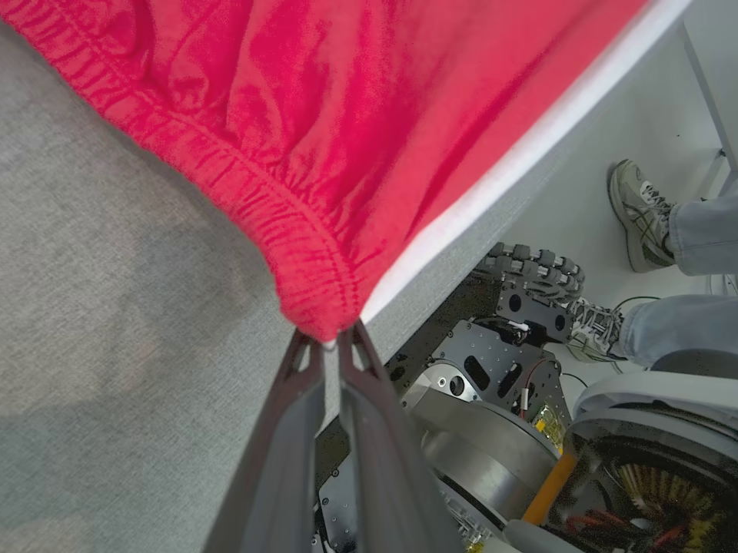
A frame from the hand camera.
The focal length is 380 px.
Query: Could you tell me how far apart the point at 408,128 and the point at 197,498 really are?
[A] 125.9 centimeters
[B] 18.6 centimeters
[C] 35.2 centimeters
[D] 66.5 centimeters
Result: B
Query: Of the point at 227,100 and the point at 217,358, which lies nearer to the camera?
[A] the point at 217,358
[B] the point at 227,100
Result: B
Query: Camera distance of the point at 194,143?
[A] 17.9 centimeters
[B] 12.1 centimeters
Result: B
Query: How far away from the viewer does the point at 408,128 sit?
[A] 24.8 centimeters
[B] 15.1 centimeters
Result: B
Query: Tell me which of the point at 197,498 and the point at 287,127 sits nearer to the lens.
[A] the point at 287,127
[B] the point at 197,498
Result: A
Query: What's the z-distance of the point at 387,31 from the camera?
[A] 15.5 centimeters
[B] 7.9 centimeters
[C] 30.5 centimeters
[D] 4.0 centimeters
Result: A
Query: How long would a straight line from the point at 287,127 to the point at 217,358 be?
[A] 63.4 centimeters
[B] 34.5 centimeters
[C] 10.2 centimeters
[D] 18.8 centimeters
Result: C
Query: Straight-line distance, the point at 387,31 to the point at 227,100?
[A] 1.1 centimeters
[B] 7.6 centimeters
[C] 2.1 centimeters
[D] 4.0 centimeters
Result: B
